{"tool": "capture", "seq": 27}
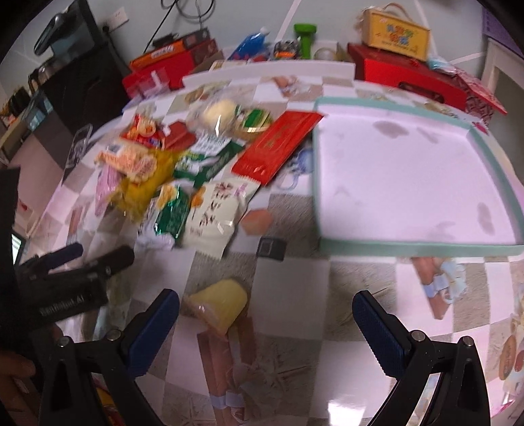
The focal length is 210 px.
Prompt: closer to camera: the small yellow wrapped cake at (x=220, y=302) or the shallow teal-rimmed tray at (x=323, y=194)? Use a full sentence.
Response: Between the small yellow wrapped cake at (x=220, y=302) and the shallow teal-rimmed tray at (x=323, y=194), the one more in the foreground is the small yellow wrapped cake.

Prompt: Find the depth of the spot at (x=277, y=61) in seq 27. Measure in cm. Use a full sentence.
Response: The distance between the lens and the spot at (x=277, y=61) in seq 27 is 36.9 centimeters.

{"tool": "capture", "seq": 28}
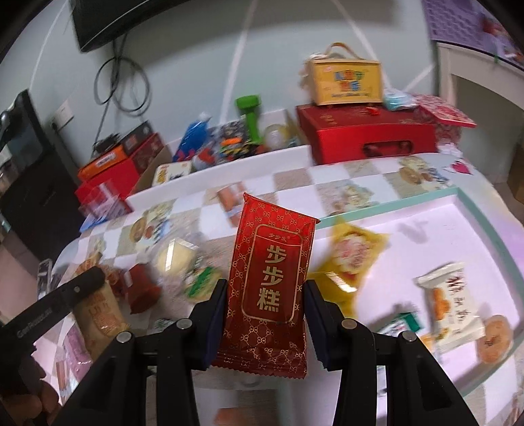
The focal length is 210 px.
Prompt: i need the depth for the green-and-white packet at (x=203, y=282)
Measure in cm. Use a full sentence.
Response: The picture puts the green-and-white packet at (x=203, y=282) at a depth of 21.6 centimeters.

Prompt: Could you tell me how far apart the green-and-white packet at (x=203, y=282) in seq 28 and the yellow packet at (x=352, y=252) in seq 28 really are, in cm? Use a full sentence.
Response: The segment joining the green-and-white packet at (x=203, y=282) in seq 28 and the yellow packet at (x=352, y=252) in seq 28 has a length of 15.9 centimeters.

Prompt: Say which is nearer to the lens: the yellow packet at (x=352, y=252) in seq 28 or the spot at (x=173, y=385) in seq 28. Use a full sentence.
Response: Of the yellow packet at (x=352, y=252) in seq 28 and the spot at (x=173, y=385) in seq 28, the camera is closer to the spot at (x=173, y=385) in seq 28.

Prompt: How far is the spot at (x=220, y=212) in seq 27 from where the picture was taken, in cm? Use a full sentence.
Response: The depth of the spot at (x=220, y=212) in seq 27 is 18.9 centimeters.

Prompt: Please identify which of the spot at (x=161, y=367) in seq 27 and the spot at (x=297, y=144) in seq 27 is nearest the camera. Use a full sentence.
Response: Between the spot at (x=161, y=367) in seq 27 and the spot at (x=297, y=144) in seq 27, the one more in the foreground is the spot at (x=161, y=367) in seq 27.

